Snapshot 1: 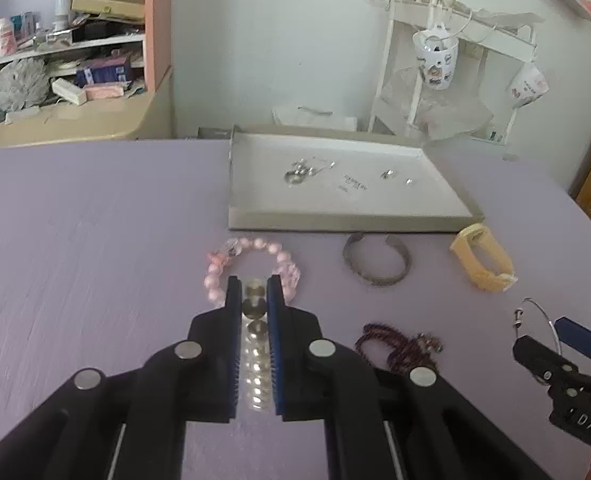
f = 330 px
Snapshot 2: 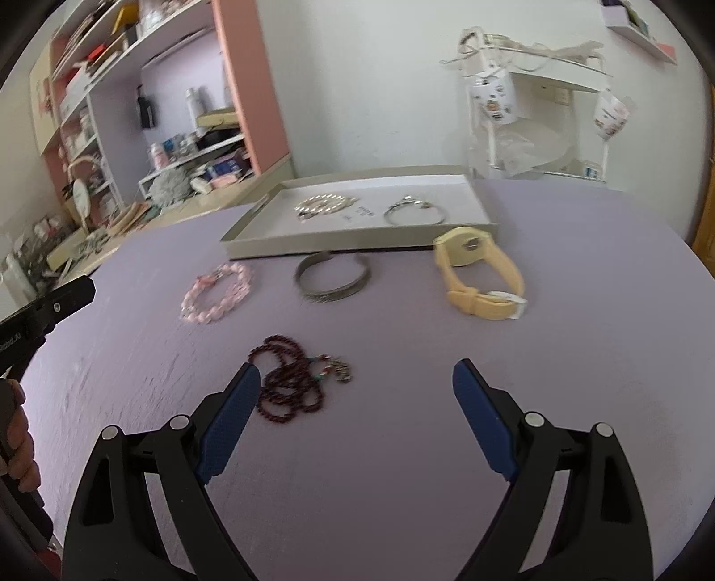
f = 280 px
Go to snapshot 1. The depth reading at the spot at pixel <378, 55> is 831 mm.
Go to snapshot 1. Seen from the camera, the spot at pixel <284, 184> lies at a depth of 375 mm.
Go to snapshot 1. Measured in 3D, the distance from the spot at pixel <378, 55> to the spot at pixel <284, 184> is 706 mm.
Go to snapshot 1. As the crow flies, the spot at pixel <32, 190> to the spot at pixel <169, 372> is 372 mm.
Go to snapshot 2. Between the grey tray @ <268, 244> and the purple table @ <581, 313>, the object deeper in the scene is the grey tray.
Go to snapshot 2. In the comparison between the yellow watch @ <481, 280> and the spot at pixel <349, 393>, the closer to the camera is the spot at pixel <349, 393>.
